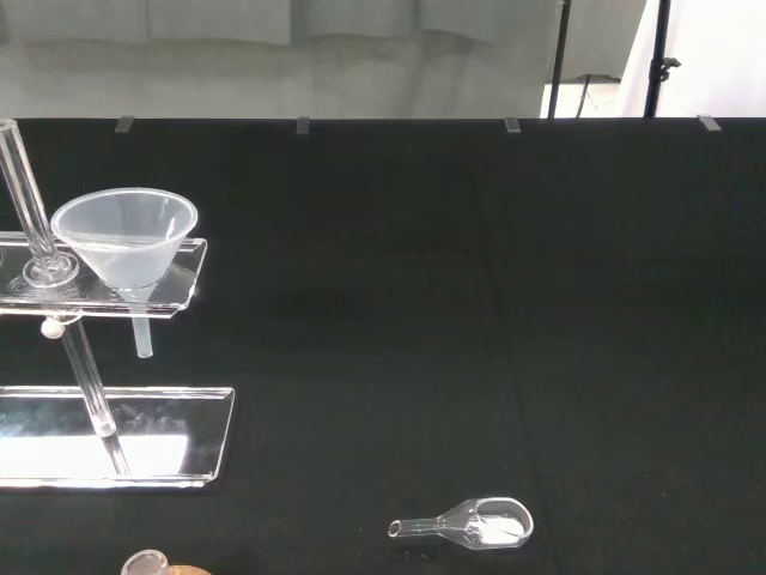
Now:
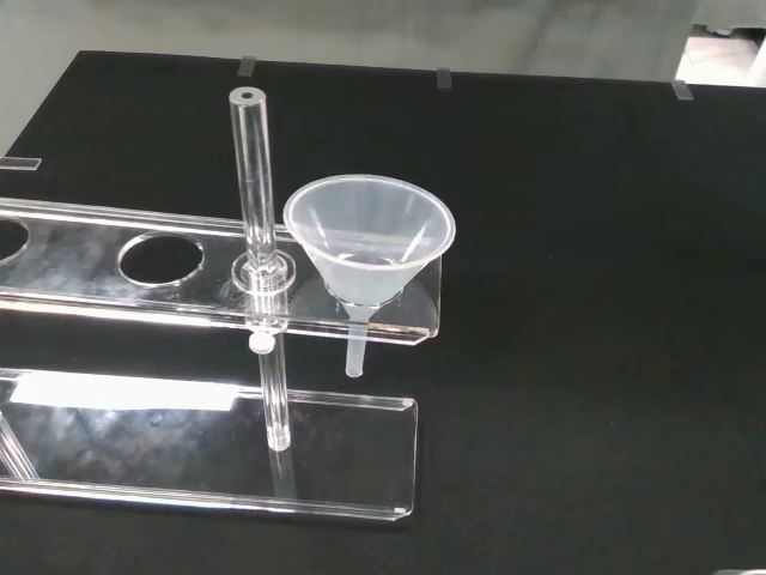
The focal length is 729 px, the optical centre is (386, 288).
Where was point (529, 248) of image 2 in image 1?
[357, 260]
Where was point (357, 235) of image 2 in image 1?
[123, 235]
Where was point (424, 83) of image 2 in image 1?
[285, 130]
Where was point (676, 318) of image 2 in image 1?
[475, 309]
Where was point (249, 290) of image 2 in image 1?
[39, 285]
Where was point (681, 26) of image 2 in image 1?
[537, 71]
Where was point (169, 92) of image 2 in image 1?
[50, 149]
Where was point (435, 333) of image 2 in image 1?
[184, 307]
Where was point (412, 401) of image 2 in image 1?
[230, 390]
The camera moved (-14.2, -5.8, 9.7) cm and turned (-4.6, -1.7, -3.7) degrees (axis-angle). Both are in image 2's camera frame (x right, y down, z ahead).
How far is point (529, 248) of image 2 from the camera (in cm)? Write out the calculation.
Match in image 1: (357, 260)
Lens distortion: small
Without the rotation = (357, 260) rotated by (4.6, 1.7, 3.7) degrees = (382, 200)
Disparity in x = 382 - 529 = -147 px
Pixels from centre = 382 - 386 = -4 px
Depth = (focal length · move right - pixels from centre · move ahead) / disparity = (729 · (-14.2) - (-4) · 9.7) / (-147) = (-10351.8 - (-38.8)) / (-147) = -10313 / (-147) = 70.2 cm
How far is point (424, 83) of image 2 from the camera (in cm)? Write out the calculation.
Match in image 1: (285, 130)
Lens distortion: small
Without the rotation = (285, 130) rotated by (4.6, 1.7, 3.7) degrees = (318, 63)
Disparity in x = 318 - 424 = -106 px
Pixels from centre = 318 - 386 = -68 px
Depth = (focal length · move right - pixels from centre · move ahead) / disparity = (729 · (-14.2) - (-68) · 9.7) / (-106) = (-10351.8 - (-659.6)) / (-106) = -9692.2 / (-106) = 91.4 cm
